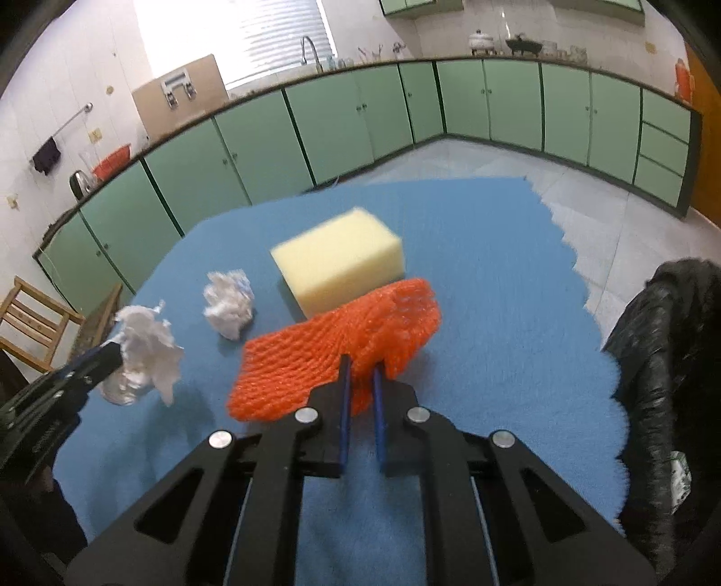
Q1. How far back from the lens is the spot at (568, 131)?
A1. Roughly 120 cm from the viewpoint.

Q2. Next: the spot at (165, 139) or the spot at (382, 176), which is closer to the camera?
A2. The spot at (165, 139) is in front.

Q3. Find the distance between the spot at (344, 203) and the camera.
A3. It's 34 cm away.

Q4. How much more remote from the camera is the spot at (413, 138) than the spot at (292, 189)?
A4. It's 33 cm farther away.

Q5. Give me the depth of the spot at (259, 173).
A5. Its depth is about 141 cm.

